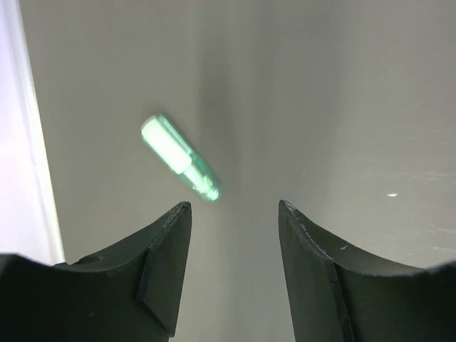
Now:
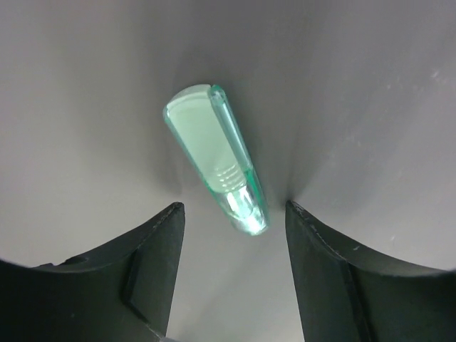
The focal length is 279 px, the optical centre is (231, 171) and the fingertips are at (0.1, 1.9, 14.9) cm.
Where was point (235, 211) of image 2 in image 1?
[195, 184]
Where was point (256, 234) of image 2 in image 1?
[217, 200]
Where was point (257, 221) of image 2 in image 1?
[212, 189]
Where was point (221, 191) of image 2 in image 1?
[181, 171]
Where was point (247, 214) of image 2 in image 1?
[201, 183]
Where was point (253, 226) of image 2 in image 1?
[210, 193]
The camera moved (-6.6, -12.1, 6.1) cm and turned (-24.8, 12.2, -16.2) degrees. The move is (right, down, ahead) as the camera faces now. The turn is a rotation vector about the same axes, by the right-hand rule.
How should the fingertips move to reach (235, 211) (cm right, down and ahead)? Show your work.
In image 1: (195, 184)
Lens distortion: small
Without the rotation = (195, 184) rotated by (24.8, -12.2, 16.2) degrees = (142, 34)
Shift in y = 34 - 211 = -177 px
Pixels from centre = 34 - 171 = -137 px
Depth = (focal length * move down - pixels from centre * move ahead) / shift = (279 * (-12.1) - (-137) * 6.1) / (-177) = (-3375.9 - (-835.7)) / (-177) = -2540.2 / (-177) = 14.4 cm
Right of the camera = (x - centre x) * depth / focal length = (235 - 231) * 14.4 / 279 = 0.2 cm
Down from the camera = (y - centre y) * depth / focal length = (211 - 171) * 14.4 / 279 = 2.1 cm
Offset = (right, down, depth) - fingertips = (0.2, 2.1, 14.4) - (0.1, 1.9, 14.9) = (0.1, 0.2, -0.5) cm
Would closing now pinch that exact spot? yes
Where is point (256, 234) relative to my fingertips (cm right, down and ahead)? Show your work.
In image 1: (217, 200)
Lens distortion: small
Without the rotation = (217, 200) rotated by (24.8, -12.2, 16.2) degrees = (163, 61)
Shift in y = 61 - 234 = -173 px
Pixels from centre = 61 - 171 = -110 px
Depth = (focal length * move down - pixels from centre * move ahead) / shift = (279 * (-12.1) - (-110) * 6.1) / (-173) = (-3375.9 - (-671)) / (-173) = -2704.9 / (-173) = 15.6 cm
Right of the camera = (x - centre x) * depth / focal length = (256 - 231) * 15.6 / 279 = 1.4 cm
Down from the camera = (y - centre y) * depth / focal length = (234 - 171) * 15.6 / 279 = 3.5 cm
Offset = (right, down, depth) - fingertips = (1.4, 3.5, 15.6) - (0.1, 1.9, 14.9) = (1.3, 1.6, 0.7) cm
Would closing now pinch that exact spot? maybe
